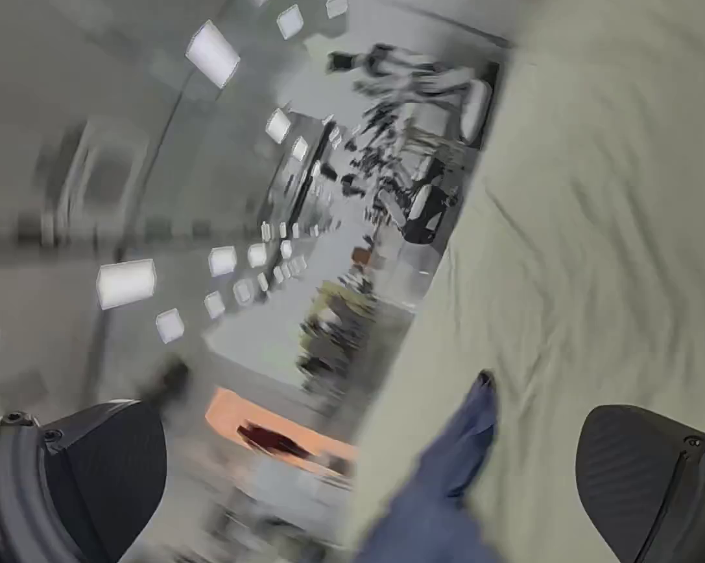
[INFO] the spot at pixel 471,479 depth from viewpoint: 45 centimeters
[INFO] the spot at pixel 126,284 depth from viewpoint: 442 centimeters
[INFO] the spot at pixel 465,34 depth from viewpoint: 321 centimeters
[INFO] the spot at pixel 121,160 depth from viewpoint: 315 centimeters
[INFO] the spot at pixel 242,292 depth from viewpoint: 917 centimeters
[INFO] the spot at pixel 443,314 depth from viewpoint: 96 centimeters
